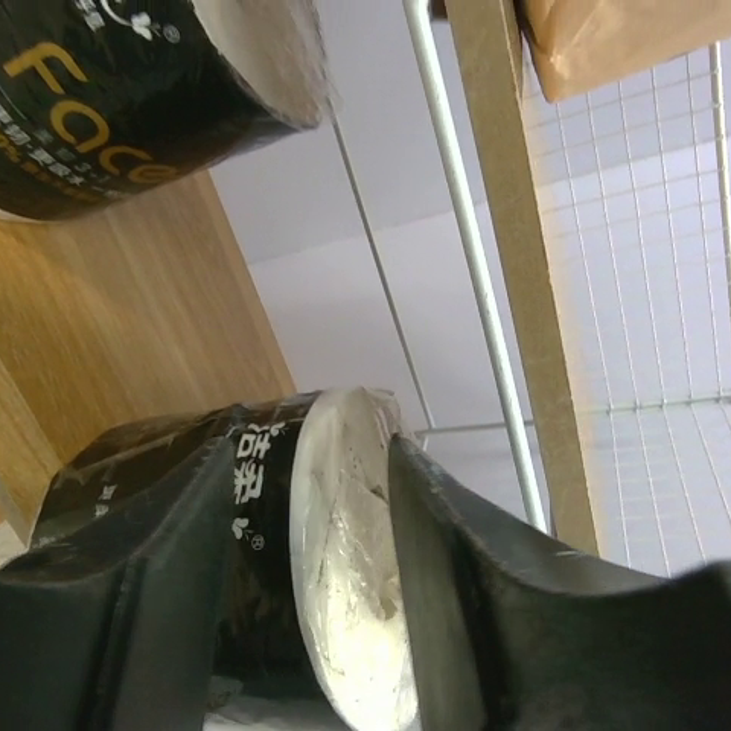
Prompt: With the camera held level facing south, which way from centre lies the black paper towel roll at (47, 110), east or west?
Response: east

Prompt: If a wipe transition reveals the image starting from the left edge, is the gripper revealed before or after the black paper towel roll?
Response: after

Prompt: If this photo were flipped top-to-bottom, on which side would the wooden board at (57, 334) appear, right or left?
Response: left

